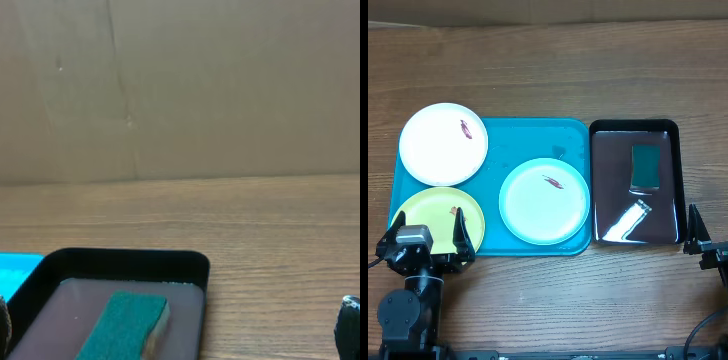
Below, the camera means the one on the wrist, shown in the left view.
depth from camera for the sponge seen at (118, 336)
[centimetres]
28.4
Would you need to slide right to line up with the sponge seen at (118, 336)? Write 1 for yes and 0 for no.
0
